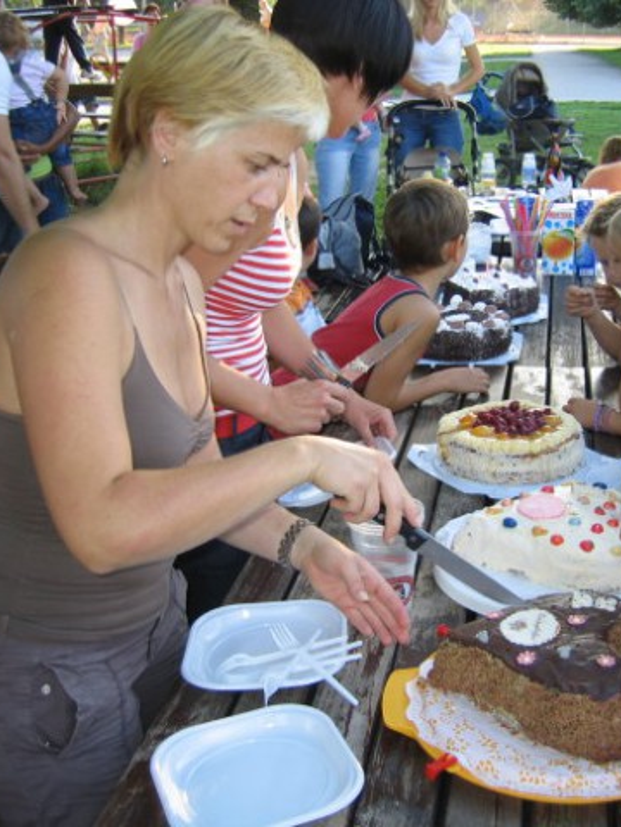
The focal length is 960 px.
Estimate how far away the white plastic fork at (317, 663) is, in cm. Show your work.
Edges: (271, 636), (361, 655)
True size ≈ 16.6 cm
Apparent size = √((361 − 271)² + (655 − 636)²) = 92 px
Depth = focal length × true size / apparent size = 960 × 16.6 / 92 = 173.2 cm
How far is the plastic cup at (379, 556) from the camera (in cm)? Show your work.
Edges: (348, 524), (413, 593)
True size ≈ 20.4 cm
Apparent size = √((413 − 348)² + (593 − 524)²) = 95 px
Depth = focal length × true size / apparent size = 960 × 20.4 / 95 = 206.1 cm
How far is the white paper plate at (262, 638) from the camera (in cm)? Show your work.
Edges: (185, 651), (349, 639)
True size ≈ 31.5 cm
Apparent size = √((349 − 185)² + (651 − 639)²) = 164 px
Depth = focal length × true size / apparent size = 960 × 31.5 / 164 = 184.4 cm
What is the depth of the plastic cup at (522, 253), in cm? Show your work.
Edges: (524, 231), (524, 275)
True size ≈ 22.0 cm
Apparent size = 275 − 231 = 44 px
Depth = focal length × true size / apparent size = 960 × 22.0 / 44 = 480.0 cm
